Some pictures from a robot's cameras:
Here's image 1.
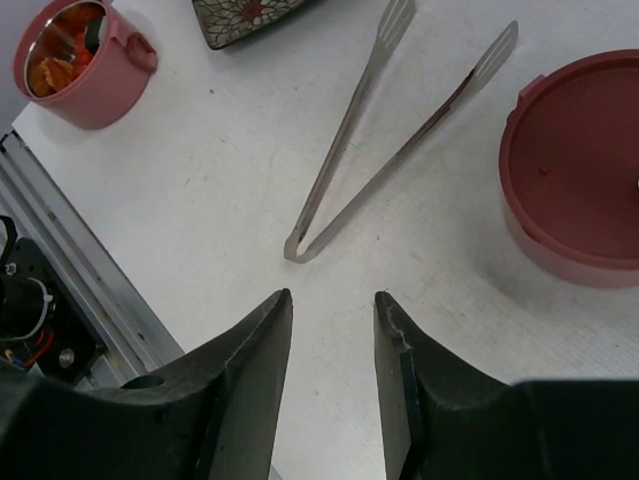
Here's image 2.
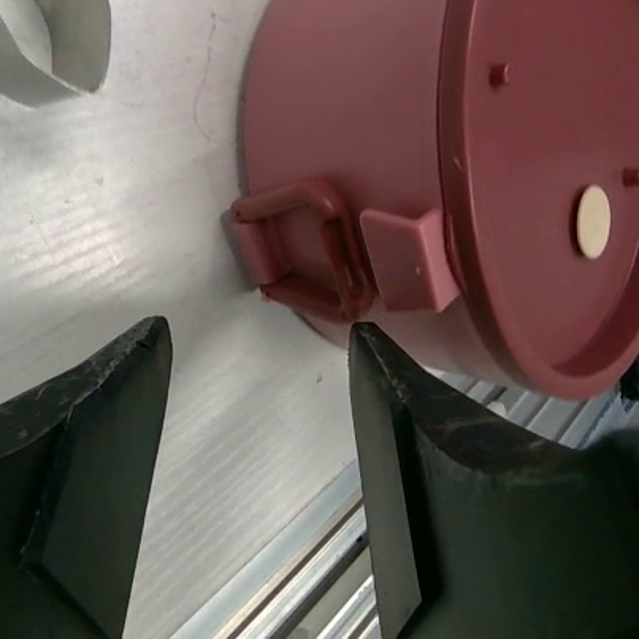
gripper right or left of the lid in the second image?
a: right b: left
b: left
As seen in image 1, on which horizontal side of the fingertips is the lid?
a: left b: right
b: right
